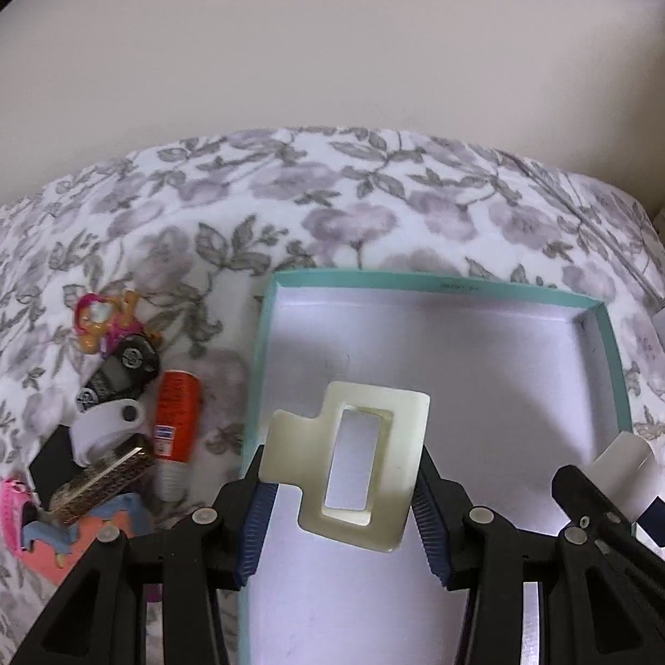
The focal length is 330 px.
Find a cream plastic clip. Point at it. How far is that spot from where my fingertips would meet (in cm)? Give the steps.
Where the fingertips would meet: pixel (338, 455), depth ~ 13.1 cm
Cream plastic clip: pixel (299, 445), depth ~ 9.9 cm
Forward = object depth - fingertip depth = 9.9 - 13.1 = -3.2 cm
Right of the fingertips ~ -1.2 cm
Down from the fingertips ~ -1.2 cm
Distance = sqrt(forward**2 + right**2 + down**2) = sqrt((-3.2)**2 + (-1.2)**2 + (-1.2)**2) = 3.6 cm
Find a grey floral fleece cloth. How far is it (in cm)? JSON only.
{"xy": [191, 223], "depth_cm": 24.6}
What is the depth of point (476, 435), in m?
0.180
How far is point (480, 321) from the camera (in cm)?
20.5
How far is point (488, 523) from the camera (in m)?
0.070
